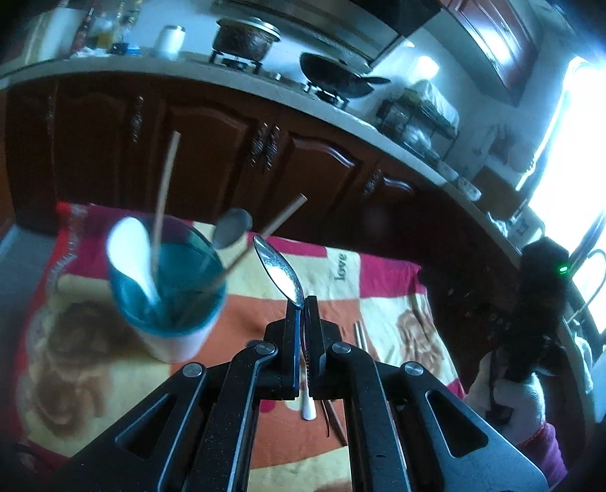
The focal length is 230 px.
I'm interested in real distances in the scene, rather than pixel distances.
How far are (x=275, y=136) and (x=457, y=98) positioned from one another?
4.594 feet

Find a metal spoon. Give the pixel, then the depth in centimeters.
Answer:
(278,267), 11.0 centimeters

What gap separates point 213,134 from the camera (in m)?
0.60

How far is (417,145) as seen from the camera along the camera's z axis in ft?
3.63

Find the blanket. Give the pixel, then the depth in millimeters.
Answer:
(379, 295), 496 millimeters

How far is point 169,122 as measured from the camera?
53.1cm

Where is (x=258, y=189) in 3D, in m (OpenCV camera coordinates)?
(-0.139, -0.199, 0.769)

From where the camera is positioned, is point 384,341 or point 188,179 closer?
point 384,341

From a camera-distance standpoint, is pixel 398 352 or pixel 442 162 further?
pixel 442 162

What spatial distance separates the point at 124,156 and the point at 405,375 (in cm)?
84.1

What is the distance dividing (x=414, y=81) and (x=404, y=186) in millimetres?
797

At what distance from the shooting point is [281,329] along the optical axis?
95 millimetres

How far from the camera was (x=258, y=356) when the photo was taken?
0.243ft

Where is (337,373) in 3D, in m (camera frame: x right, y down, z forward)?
(0.013, 0.044, 0.073)

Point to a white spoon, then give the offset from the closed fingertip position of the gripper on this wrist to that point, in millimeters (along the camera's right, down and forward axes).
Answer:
(131,254), offset (-160, -29, 50)

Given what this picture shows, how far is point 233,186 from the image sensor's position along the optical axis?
0.74 meters

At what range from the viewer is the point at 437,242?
3.001 ft

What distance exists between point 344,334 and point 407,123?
45.54 inches

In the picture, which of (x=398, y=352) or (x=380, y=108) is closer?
(x=398, y=352)

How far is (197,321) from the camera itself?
0.20 m

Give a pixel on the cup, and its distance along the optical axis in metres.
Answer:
(167,299), 0.217 metres
